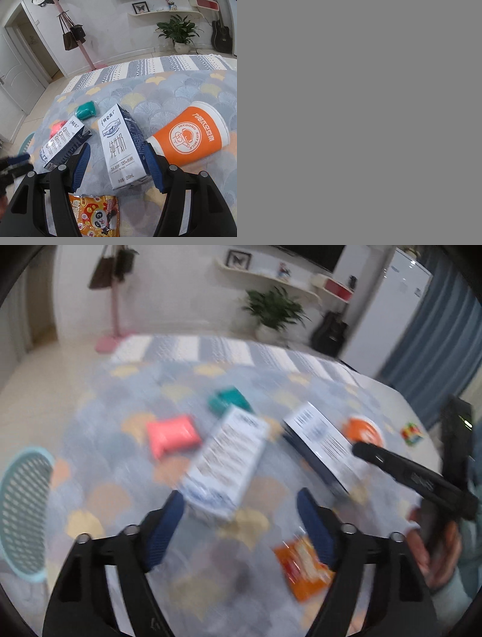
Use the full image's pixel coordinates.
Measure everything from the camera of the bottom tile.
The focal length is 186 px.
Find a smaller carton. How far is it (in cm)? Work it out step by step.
Pixel: (225, 461)
Opposite edges: (200, 449), (253, 474)
Span in the image = √((253 - 200)² + (474 - 449)²) = 59 px
Physical span ≈ 5.4 cm
Distance = focal length × physical span / span in the image = 186 × 5.4 / 59 = 17.0 cm
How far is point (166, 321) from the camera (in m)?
1.19
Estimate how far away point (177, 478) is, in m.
0.19
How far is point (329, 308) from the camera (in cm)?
135.9
